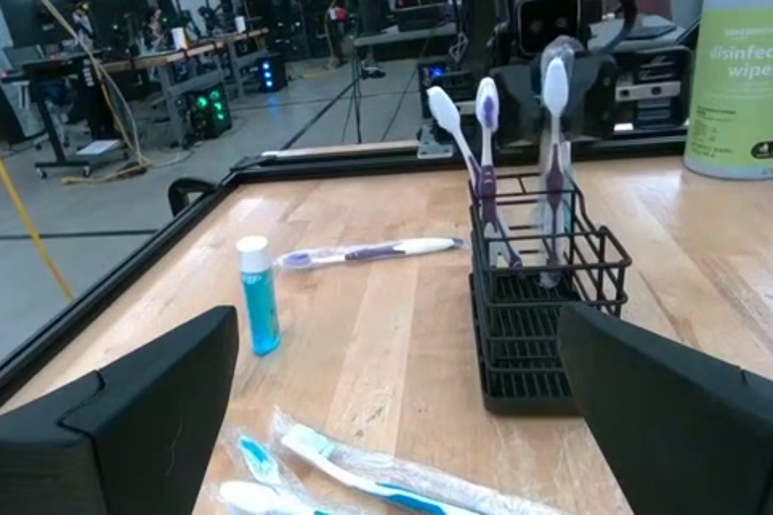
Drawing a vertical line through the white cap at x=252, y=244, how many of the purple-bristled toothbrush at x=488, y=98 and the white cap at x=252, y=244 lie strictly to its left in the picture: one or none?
None.
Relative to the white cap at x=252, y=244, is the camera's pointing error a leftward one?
No.
